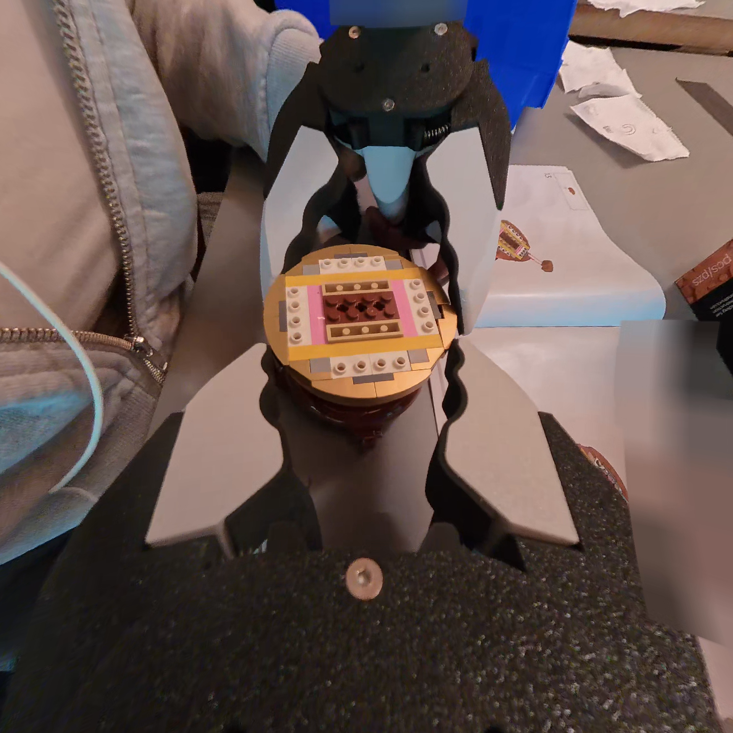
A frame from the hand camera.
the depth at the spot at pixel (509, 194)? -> About 0.287 meters from the camera.
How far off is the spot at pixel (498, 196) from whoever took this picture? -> Looks like 0.135 meters.
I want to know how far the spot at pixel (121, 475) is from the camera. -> Looks like 0.070 meters.
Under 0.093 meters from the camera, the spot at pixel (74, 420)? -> No.
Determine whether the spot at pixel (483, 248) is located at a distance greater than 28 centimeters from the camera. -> No.
